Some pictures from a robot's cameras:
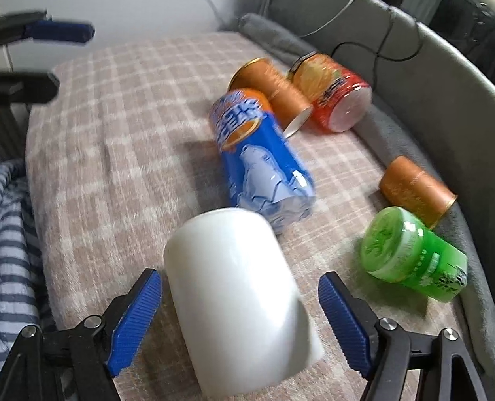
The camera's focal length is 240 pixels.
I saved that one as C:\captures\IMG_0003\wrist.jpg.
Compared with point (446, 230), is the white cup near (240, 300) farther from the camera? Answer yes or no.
no
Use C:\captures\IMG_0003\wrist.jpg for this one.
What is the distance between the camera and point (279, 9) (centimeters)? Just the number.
42.6
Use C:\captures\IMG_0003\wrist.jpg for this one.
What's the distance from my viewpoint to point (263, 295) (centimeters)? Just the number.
10.5
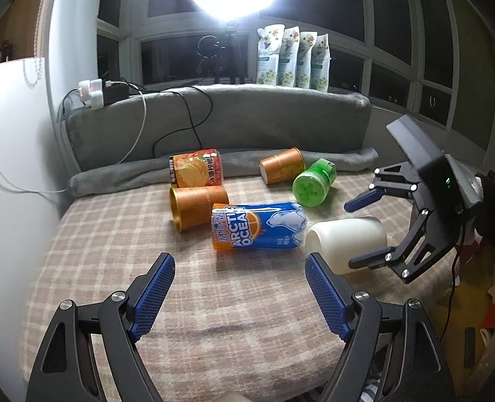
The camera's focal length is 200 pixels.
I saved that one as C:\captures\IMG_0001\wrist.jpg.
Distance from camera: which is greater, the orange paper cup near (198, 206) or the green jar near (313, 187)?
green jar
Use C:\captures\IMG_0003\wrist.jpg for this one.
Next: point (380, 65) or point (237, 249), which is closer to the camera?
point (237, 249)
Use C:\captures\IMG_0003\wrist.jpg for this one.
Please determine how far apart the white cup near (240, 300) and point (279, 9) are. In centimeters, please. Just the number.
58.7
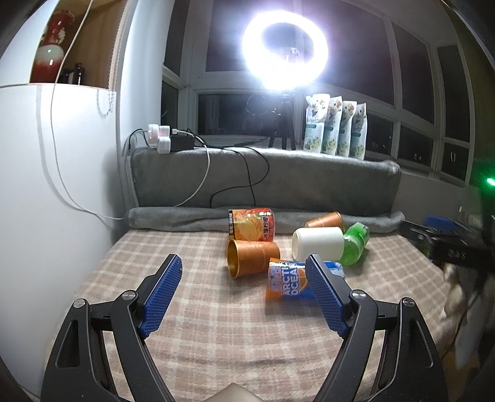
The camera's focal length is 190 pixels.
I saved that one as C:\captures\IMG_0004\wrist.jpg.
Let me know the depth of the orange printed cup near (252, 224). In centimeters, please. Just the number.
39.1
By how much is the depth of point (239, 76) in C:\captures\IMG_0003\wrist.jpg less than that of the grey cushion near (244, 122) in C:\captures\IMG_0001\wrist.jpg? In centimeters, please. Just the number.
19.0
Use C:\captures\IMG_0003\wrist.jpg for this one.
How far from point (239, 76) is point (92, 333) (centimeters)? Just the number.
26.9
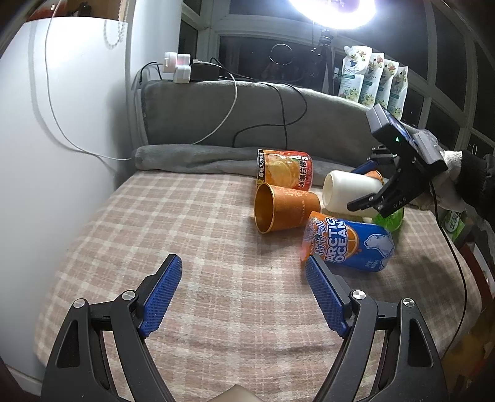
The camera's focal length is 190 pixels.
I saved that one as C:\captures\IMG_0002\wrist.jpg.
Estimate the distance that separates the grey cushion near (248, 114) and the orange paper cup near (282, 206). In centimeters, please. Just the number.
24.0
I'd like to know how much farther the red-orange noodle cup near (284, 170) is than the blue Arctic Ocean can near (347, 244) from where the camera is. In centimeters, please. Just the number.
11.2
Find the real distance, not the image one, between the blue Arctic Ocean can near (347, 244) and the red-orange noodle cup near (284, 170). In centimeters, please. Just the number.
16.3
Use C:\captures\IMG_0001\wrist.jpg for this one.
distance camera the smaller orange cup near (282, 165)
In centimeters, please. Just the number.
40.3
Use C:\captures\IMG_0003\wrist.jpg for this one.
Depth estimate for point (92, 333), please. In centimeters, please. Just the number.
6.1
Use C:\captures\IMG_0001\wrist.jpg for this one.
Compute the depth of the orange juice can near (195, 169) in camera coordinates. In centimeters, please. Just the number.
35.0
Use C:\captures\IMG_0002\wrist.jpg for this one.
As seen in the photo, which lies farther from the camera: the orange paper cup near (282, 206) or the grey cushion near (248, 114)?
grey cushion
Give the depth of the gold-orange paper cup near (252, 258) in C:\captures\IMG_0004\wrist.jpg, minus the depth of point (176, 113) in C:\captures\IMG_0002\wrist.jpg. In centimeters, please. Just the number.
-7.0
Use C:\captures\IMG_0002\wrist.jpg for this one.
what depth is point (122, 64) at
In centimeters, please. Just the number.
29.0
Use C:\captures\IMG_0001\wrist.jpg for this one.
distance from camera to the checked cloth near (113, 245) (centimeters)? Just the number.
27.0
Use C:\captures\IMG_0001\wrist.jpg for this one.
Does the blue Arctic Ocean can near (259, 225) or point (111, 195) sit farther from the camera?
point (111, 195)
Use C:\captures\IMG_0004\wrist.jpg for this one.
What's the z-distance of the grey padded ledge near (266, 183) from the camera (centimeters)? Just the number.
48.5
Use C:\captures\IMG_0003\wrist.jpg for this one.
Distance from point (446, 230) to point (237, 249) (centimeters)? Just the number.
27.1
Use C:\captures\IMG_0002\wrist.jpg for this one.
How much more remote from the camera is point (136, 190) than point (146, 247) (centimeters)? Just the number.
10.6
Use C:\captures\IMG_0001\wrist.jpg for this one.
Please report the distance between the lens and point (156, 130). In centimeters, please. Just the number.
40.3
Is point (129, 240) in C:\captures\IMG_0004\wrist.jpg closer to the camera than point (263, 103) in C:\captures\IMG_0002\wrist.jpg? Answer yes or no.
no
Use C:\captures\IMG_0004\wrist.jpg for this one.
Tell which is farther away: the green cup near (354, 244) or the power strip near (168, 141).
power strip
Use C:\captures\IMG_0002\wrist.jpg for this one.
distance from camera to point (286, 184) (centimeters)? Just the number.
31.6
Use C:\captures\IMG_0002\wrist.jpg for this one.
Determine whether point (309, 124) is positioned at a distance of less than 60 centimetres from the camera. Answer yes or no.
yes
